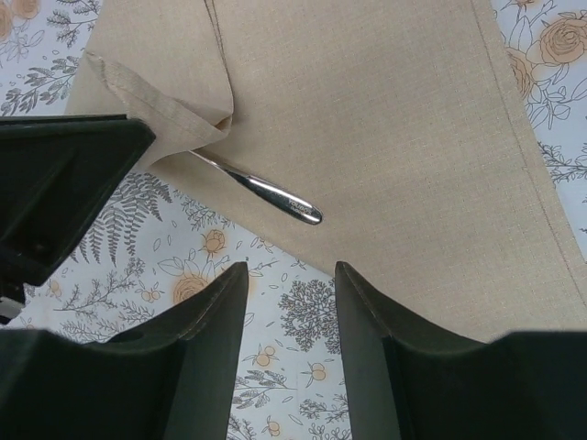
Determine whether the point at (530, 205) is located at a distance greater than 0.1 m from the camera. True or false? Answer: True.
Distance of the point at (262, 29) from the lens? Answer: 26.2 cm.
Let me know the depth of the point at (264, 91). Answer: 26.7 cm.
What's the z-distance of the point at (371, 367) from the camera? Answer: 7.9 cm.
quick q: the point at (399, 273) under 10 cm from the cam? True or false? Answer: False.
